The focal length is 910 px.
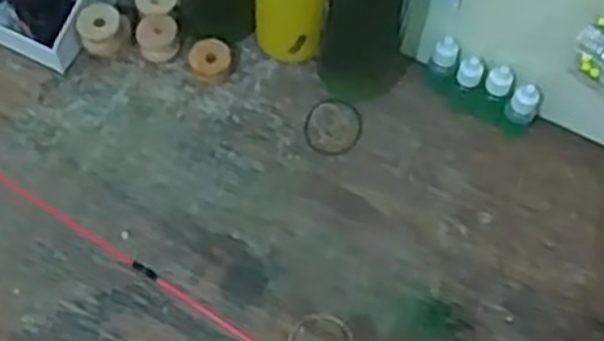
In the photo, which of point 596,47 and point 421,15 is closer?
point 596,47

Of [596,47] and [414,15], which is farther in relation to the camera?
[414,15]

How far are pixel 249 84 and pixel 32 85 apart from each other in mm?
172

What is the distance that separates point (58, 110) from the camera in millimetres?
708

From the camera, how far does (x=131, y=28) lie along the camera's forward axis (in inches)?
28.45

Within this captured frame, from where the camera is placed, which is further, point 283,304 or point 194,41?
point 194,41

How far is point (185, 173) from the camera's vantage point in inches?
27.19

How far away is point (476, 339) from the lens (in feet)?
2.128

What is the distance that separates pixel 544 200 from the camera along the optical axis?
0.689 meters

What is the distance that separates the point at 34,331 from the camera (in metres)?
0.637

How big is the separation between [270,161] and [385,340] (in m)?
0.160

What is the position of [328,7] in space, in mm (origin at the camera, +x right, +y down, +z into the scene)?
(19, -117, 647)

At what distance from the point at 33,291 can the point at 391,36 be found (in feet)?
1.033

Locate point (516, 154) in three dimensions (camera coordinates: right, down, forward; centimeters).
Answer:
(16.7, -1.3, 70.4)

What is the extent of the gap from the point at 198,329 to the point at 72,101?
210 mm

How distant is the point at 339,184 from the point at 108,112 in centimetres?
19.1

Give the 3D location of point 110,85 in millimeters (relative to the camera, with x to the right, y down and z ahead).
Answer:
(-152, -67, 718)

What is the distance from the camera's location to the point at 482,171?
27.48 inches

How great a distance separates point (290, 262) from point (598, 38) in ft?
0.864

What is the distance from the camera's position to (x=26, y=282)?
65.0cm

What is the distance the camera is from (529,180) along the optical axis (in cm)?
69.5
